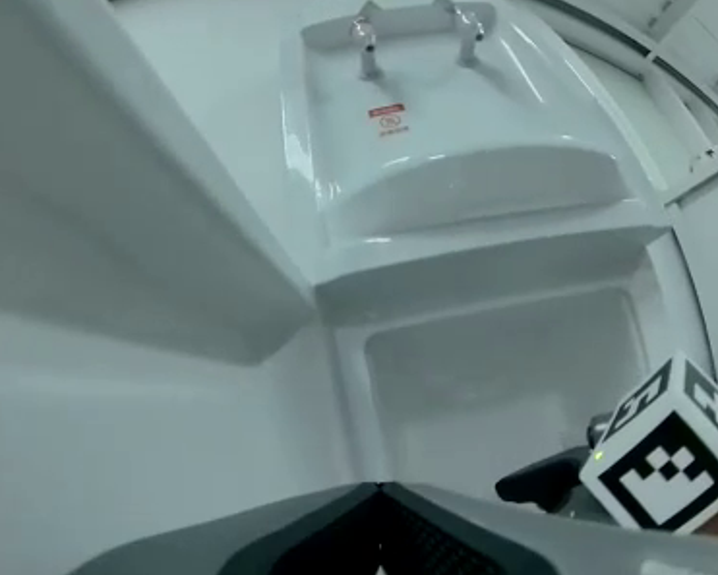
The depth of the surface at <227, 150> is 66.4 centimetres.
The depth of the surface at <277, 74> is 79.2 centimetres.
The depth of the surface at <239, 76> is 78.2 centimetres.
